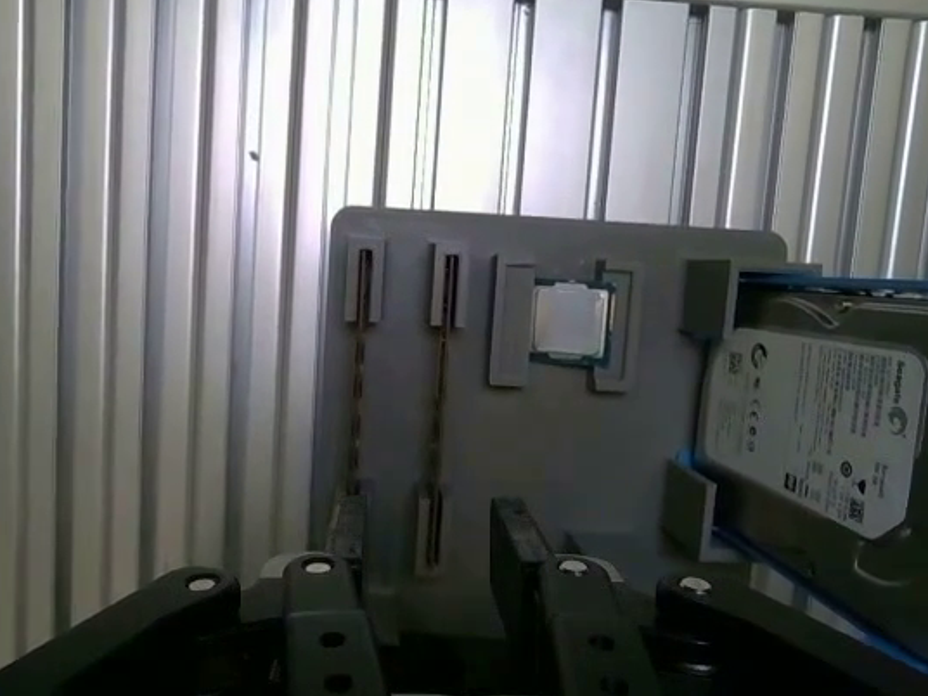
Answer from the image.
width of the processor chip at (575, 322) in scene:
31 millimeters.
nearer to lens (the hard drive at (811, 423) / the grey tray at (572, 466)):
The hard drive.
depth reading for the processor chip at (575, 322):
299 millimeters.
